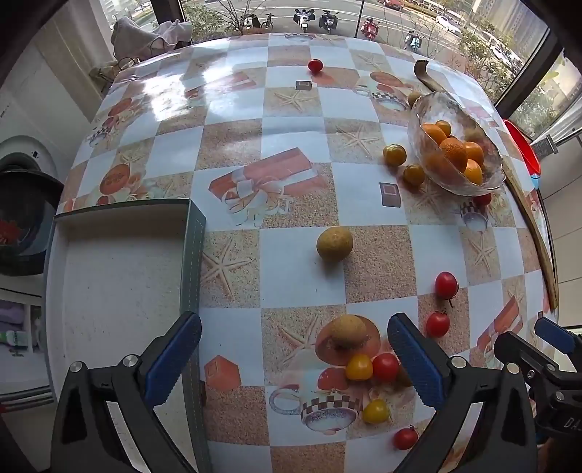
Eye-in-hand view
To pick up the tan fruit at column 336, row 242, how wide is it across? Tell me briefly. That'd be about 2.8cm.
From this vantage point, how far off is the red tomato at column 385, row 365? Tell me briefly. I'd estimate 14.2cm.
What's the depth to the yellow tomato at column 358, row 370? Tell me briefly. Estimated at 14.3cm.
